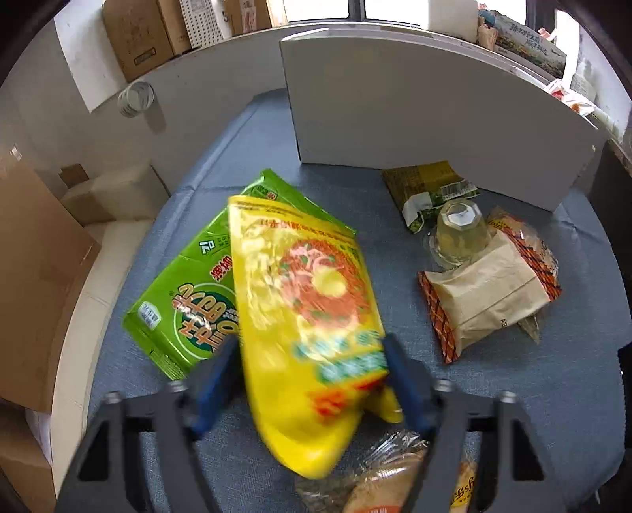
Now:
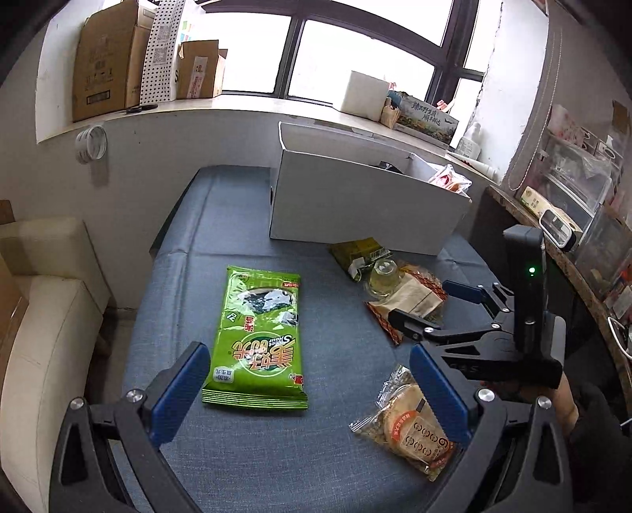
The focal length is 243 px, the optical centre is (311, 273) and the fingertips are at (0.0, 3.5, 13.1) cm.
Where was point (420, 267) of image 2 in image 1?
[526, 225]
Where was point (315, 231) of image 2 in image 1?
[362, 153]
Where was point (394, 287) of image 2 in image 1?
[474, 253]
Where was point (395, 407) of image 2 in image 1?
[373, 490]
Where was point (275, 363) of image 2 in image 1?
[213, 344]
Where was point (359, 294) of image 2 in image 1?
[413, 254]
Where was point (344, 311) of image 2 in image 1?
[376, 281]
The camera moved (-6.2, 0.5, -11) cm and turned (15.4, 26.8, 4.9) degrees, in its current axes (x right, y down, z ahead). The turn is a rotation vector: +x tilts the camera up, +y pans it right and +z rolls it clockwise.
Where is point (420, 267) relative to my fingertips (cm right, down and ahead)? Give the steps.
Same point in image 1: (526, 225)
Lens distortion: too large to triangulate
Depth by eye ≈ 31.0 cm
Right of the camera ≈ 15.0 cm
Down from the camera ≈ -0.8 cm
From the fingertips = (right, down, depth) - fingertips = (15.0, -0.8, 31.0) - (0.0, 3.5, 13.1) = (15.0, -4.3, 17.9) cm
Would closing now pinch that exact spot? no
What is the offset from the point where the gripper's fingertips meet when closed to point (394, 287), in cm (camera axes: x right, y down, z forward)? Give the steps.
Same point in image 1: (474, 253)
Lens distortion: too large to triangulate
Depth by eye ≈ 27.0 cm
Right of the camera ≈ 9.6 cm
Down from the camera ≈ 1.6 cm
From the fingertips = (right, down, depth) - fingertips = (9.6, 1.6, 27.0) - (0.0, 3.5, 13.1) = (9.6, -1.9, 13.9) cm
Would closing now pinch that exact spot? no
